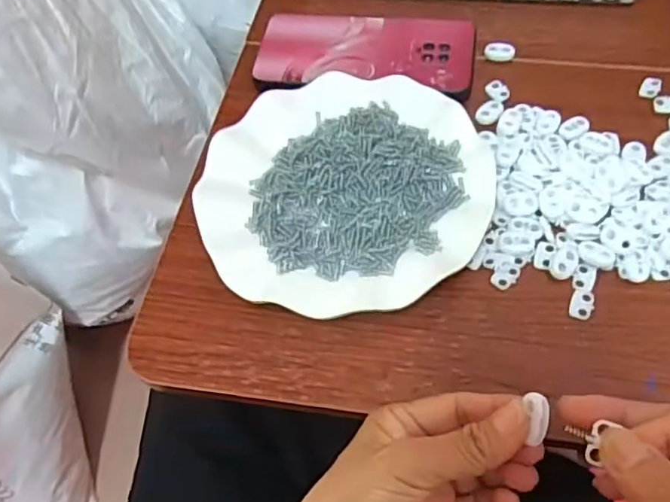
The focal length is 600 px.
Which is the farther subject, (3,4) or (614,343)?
(3,4)

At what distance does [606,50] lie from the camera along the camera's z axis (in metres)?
0.450

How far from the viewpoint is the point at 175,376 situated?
0.352m

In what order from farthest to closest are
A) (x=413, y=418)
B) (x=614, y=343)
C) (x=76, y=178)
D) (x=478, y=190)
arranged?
1. (x=76, y=178)
2. (x=478, y=190)
3. (x=614, y=343)
4. (x=413, y=418)

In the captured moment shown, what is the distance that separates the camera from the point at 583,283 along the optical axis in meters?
0.347

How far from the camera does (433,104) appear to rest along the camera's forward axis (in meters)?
0.415

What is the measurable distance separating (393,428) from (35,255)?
0.597 m

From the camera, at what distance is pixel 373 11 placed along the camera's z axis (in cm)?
49.4

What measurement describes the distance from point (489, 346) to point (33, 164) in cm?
57.6

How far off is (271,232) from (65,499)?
0.578 meters

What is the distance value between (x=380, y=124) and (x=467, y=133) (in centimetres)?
6.0

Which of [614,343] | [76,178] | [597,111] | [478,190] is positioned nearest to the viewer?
[614,343]

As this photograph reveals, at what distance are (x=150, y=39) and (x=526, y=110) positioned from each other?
0.474m

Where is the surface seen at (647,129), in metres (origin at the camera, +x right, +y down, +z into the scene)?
(0.217, -0.084, 0.402)

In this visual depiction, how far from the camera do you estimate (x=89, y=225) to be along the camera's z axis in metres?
0.722

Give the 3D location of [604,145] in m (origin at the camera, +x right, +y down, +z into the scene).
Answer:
(0.180, -0.070, 0.388)

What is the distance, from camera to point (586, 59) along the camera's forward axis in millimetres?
449

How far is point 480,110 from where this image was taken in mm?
424

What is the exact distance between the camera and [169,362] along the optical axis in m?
0.355

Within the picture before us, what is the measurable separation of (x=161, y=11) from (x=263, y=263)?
0.501 m

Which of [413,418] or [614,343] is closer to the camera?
[413,418]

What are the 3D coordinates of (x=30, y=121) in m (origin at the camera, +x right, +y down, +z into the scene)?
(-0.299, -0.127, 0.624)

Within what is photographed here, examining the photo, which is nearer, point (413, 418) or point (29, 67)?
point (413, 418)
